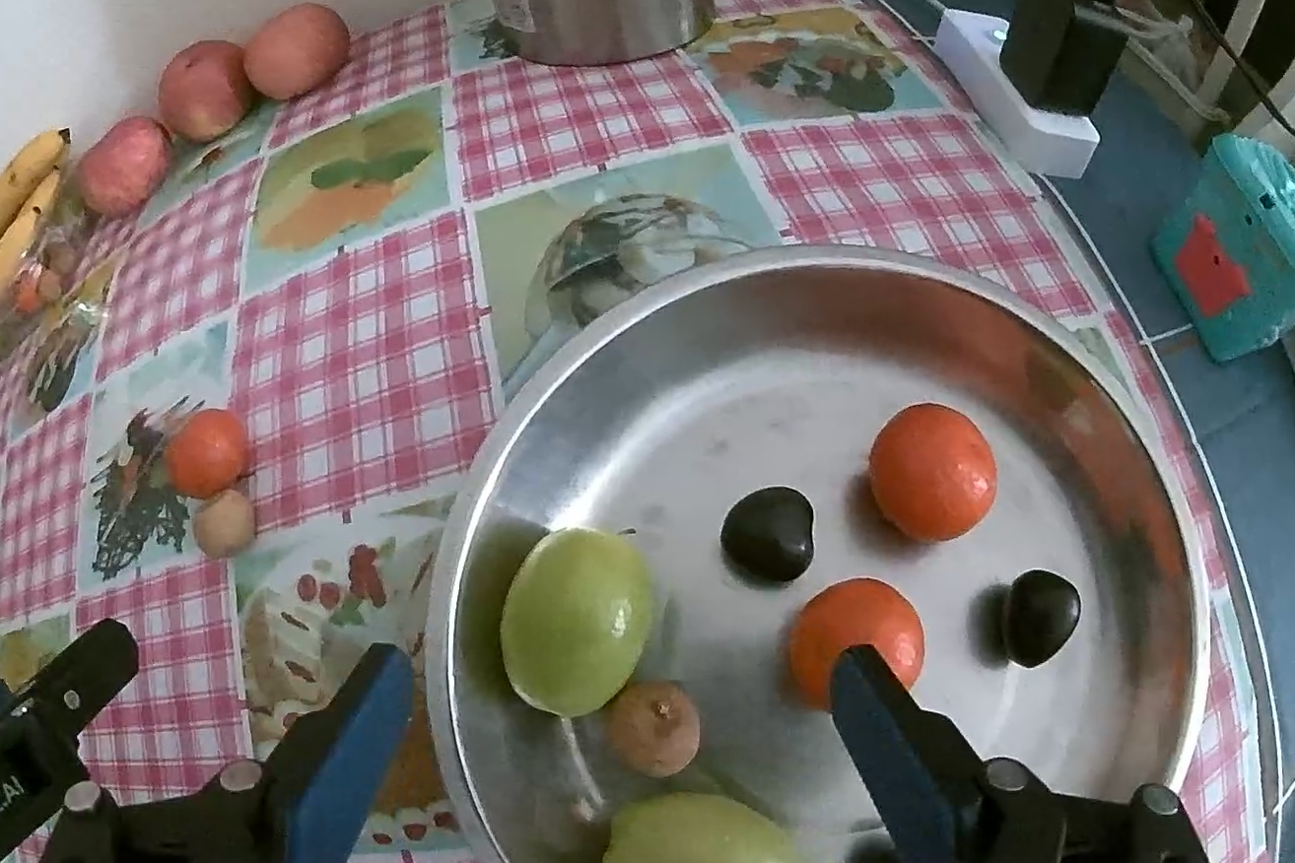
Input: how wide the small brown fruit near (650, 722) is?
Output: 2.5 cm
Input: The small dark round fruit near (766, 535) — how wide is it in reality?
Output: 2.6 cm
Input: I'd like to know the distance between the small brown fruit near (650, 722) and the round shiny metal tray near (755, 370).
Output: 11.3 cm
